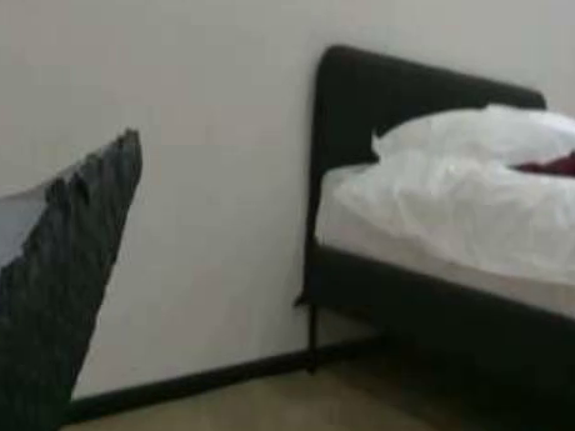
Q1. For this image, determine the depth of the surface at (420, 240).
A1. 1.7 m

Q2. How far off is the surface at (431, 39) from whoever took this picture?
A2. 2.4 m

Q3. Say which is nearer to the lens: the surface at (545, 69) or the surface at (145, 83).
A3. The surface at (145, 83)

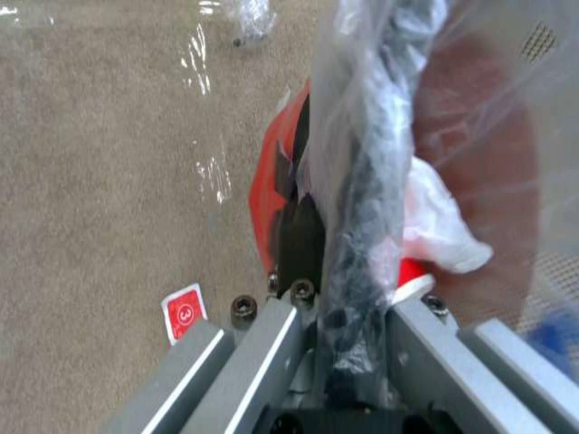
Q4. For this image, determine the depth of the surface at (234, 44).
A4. 0.4 m

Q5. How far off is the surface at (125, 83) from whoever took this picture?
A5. 0.4 m

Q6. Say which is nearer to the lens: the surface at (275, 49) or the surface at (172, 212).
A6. The surface at (172, 212)

